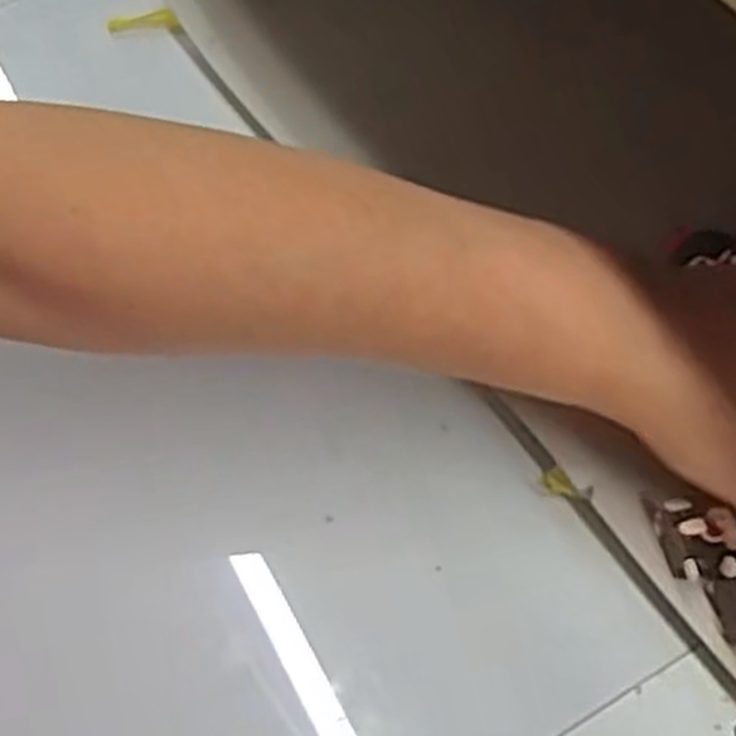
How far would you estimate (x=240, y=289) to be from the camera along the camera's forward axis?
0.27 metres

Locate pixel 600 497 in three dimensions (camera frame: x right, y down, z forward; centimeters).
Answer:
(7.9, 4.3, 36.4)

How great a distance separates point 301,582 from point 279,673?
0.102 feet

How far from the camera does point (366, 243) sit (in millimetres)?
277

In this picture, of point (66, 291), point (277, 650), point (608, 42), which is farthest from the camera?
point (608, 42)

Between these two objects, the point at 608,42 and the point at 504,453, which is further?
the point at 608,42

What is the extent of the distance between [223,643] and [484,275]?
156 mm

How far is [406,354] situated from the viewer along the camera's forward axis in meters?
0.29

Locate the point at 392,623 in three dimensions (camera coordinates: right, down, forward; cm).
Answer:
(0.7, 8.5, 35.6)

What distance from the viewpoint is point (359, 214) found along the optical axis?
0.916 feet

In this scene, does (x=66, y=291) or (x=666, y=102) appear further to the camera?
(x=666, y=102)

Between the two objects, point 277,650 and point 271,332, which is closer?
point 271,332

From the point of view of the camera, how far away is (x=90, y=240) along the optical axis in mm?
257

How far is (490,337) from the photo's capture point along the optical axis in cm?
28.6

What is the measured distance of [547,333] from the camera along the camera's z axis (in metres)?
0.29

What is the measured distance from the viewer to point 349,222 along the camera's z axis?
277mm

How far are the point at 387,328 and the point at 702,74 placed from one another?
1.141 ft

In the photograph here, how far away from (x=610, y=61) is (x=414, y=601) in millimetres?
327

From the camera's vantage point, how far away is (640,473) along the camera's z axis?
36.5 cm

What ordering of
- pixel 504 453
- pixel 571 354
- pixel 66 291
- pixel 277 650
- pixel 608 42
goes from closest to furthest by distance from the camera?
pixel 66 291, pixel 571 354, pixel 277 650, pixel 504 453, pixel 608 42

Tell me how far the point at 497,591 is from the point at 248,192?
17.0 cm

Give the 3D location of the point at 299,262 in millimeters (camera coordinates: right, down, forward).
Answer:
(-19, -29, 272)

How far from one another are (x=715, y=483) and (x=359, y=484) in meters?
0.12
